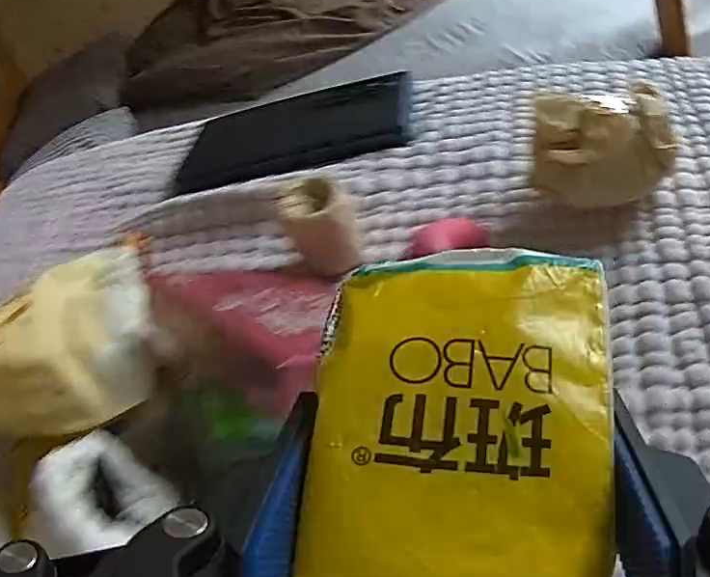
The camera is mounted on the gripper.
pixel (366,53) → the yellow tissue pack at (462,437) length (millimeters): 1372
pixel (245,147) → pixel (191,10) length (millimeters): 1580
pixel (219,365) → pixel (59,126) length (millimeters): 1581
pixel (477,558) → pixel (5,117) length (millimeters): 2107
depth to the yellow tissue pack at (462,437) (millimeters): 97
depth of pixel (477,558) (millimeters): 87
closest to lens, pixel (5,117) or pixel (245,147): pixel (245,147)
